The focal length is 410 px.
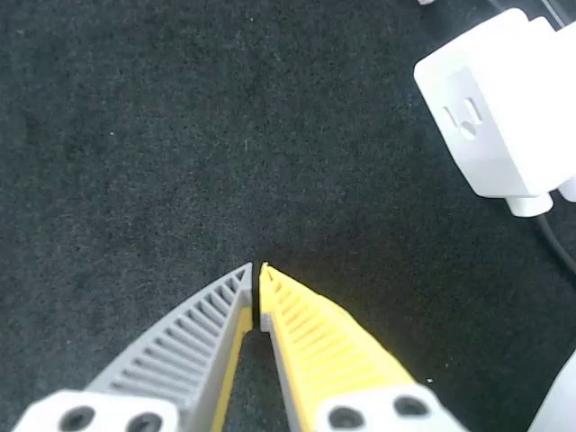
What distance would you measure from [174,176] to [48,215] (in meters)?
0.043

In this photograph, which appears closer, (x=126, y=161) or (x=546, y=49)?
(x=546, y=49)

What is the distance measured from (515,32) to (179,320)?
4.55 inches

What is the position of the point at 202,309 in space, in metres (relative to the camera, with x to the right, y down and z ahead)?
(-0.020, 0.026, 0.107)

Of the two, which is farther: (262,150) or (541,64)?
(262,150)

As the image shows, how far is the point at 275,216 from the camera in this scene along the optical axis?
0.136 metres

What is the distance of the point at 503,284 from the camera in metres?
0.134

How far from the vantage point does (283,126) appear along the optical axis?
5.43 inches

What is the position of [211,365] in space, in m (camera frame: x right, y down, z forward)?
(-0.014, 0.033, 0.086)

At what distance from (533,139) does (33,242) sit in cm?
15.3

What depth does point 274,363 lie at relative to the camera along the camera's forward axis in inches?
5.13

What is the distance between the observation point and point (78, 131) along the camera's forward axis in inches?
5.43

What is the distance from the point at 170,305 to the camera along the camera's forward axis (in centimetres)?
13.3

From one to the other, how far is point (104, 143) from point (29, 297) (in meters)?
0.056

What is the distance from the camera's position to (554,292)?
134 millimetres

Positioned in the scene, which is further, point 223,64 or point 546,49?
point 223,64

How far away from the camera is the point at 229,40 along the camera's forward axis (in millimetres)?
140

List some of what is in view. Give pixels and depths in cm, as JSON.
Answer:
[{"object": "socket", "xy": [504, 108], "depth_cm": 10.7}]
